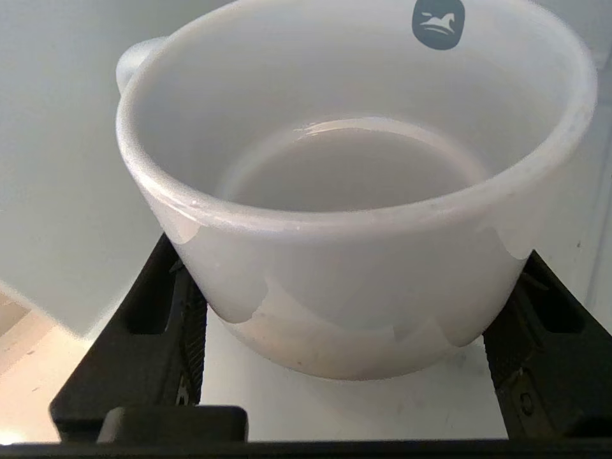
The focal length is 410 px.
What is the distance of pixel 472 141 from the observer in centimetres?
11.6

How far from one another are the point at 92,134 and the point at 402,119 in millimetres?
115

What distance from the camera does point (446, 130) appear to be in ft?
0.397

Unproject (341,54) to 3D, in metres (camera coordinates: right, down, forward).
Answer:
(0.010, -0.050, 0.118)

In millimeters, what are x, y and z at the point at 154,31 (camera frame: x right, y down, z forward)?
(-61, -80, 164)

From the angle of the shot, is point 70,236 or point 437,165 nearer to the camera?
point 437,165

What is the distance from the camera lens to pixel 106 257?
0.590ft

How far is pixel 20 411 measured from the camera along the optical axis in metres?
0.199

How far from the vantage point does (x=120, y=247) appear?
7.24 inches

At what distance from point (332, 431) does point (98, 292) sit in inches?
4.73

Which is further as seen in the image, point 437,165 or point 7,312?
point 7,312

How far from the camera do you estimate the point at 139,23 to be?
0.157 metres

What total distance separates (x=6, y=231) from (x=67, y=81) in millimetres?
56

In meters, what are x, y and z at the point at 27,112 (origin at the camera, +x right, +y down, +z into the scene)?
(-0.093, -0.039, 0.134)

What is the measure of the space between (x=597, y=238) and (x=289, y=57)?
0.404 ft

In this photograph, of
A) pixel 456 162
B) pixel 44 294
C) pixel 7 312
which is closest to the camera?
pixel 456 162

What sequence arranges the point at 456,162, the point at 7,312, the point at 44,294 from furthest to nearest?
the point at 7,312
the point at 44,294
the point at 456,162

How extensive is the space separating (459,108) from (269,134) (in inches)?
2.21

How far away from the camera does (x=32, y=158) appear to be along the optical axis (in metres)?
0.140

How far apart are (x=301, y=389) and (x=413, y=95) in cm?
10.0

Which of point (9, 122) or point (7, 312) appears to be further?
point (7, 312)

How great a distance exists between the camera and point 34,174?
0.468 ft

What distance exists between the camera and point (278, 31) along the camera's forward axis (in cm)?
11.4
